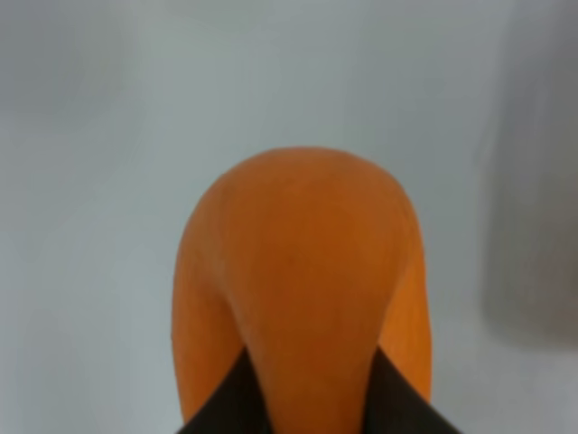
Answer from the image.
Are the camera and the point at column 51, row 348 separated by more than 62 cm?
No
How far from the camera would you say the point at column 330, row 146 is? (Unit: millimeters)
283 mm
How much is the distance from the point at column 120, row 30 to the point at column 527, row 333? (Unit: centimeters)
27.0 cm
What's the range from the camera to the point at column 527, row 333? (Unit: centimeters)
31.3 cm
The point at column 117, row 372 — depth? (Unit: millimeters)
94 mm
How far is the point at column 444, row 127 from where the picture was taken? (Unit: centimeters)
28.2 cm
